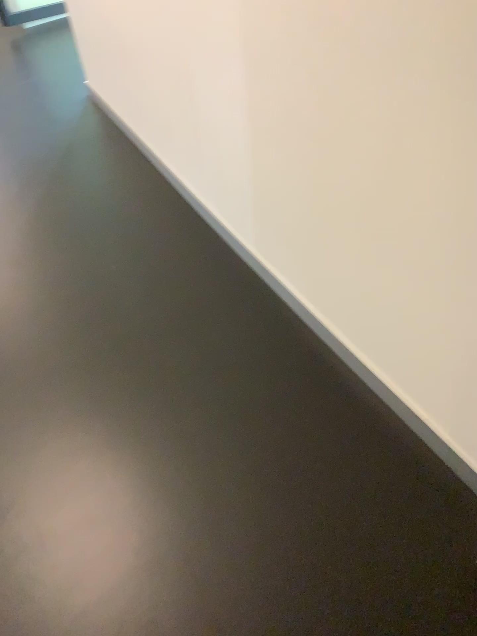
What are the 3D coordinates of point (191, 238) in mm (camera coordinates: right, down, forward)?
(-211, -340, 2305)

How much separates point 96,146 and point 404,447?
7.97 feet

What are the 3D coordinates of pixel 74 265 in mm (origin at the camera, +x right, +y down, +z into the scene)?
(-702, -215, 2244)

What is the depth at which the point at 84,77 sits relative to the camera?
3738 millimetres

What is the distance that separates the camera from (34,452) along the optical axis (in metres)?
1.59

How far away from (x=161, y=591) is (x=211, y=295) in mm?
1057

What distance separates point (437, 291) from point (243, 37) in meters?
0.91

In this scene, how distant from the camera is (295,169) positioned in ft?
4.99

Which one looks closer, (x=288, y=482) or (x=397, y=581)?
(x=397, y=581)

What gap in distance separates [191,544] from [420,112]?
1132 millimetres

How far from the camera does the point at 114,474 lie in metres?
1.51

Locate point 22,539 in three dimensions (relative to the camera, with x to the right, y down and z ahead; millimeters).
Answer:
(-575, 590, 1395)

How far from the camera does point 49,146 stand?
3096mm

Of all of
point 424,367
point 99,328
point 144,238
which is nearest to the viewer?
point 424,367

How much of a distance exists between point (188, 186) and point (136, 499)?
1528 mm

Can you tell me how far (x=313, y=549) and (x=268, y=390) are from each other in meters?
0.51

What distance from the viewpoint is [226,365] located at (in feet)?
5.79

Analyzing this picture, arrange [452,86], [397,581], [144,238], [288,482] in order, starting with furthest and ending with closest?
[144,238] → [288,482] → [397,581] → [452,86]

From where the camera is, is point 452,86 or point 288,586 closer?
point 452,86

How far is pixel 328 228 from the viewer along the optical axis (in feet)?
4.91

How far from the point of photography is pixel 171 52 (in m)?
2.00

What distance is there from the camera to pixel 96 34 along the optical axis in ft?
9.62
